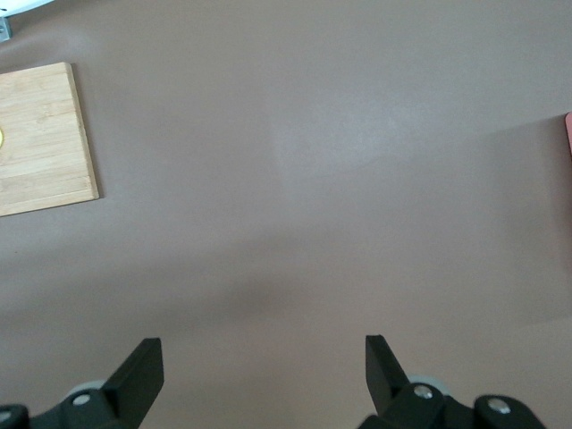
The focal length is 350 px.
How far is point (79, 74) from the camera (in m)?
0.604
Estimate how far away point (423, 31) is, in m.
0.557
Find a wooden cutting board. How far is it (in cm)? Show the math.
Pixel: (46, 170)
Edge pixels: (24, 69), (49, 207)
Size in the image = √((49 - 24)² + (207 - 69)²) = 140 px
Real size ≈ 24.0 cm
Distance from the camera = focal length · real size / size in the image = 350 · 24.0 / 140 = 60.0 cm
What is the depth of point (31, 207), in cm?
62.0
